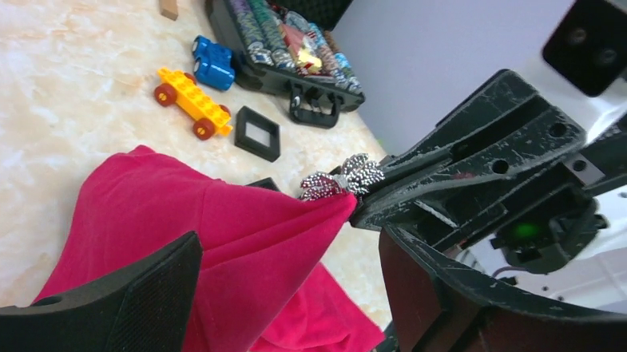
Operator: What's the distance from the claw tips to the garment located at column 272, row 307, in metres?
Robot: approx. 0.031 m
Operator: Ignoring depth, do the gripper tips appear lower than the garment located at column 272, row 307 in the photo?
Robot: no
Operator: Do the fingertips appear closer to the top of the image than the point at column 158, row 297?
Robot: yes
